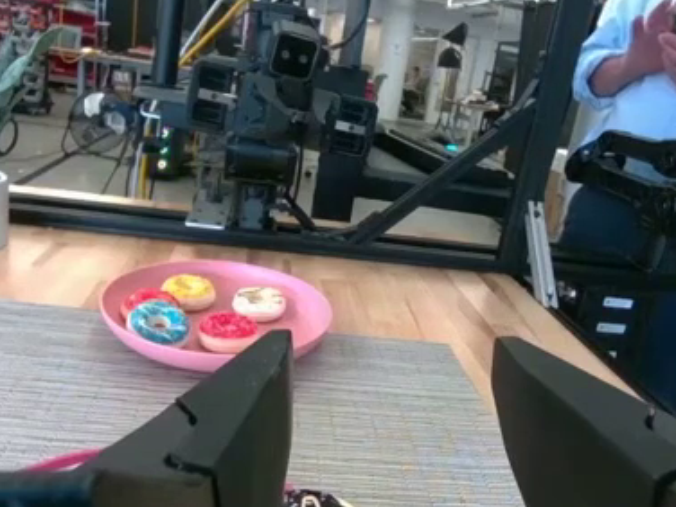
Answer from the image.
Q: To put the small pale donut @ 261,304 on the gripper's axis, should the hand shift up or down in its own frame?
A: You'd move down.
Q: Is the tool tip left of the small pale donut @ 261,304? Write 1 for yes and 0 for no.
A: 0
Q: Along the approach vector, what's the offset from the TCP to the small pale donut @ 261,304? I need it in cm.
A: About 39.6 centimeters along the axis.
